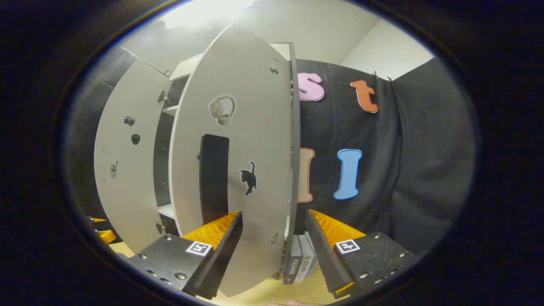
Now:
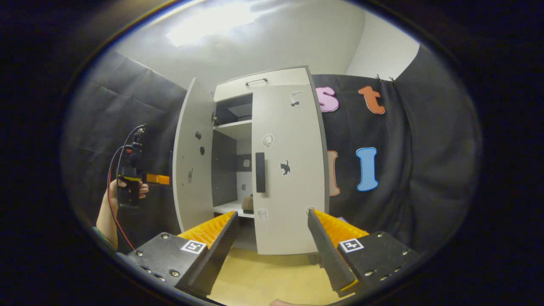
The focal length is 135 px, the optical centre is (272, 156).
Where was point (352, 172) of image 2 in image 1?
[329, 176]
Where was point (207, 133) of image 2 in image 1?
[148, 117]
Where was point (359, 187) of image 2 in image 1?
[336, 194]
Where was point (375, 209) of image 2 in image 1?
[351, 219]
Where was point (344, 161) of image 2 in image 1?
[321, 162]
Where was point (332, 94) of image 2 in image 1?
[318, 82]
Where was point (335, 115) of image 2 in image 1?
[319, 106]
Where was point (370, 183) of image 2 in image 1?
[350, 191]
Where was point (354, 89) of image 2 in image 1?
[345, 80]
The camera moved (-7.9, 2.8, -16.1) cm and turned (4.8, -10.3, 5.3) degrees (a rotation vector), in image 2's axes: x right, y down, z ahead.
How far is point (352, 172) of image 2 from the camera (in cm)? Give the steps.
Match in image 1: (329, 176)
Lens distortion: too large to triangulate
Estimated depth ~ 75.4 cm
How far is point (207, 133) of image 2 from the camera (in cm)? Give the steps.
Match in image 1: (148, 117)
Lens distortion: too large to triangulate
Estimated depth ~ 58.1 cm
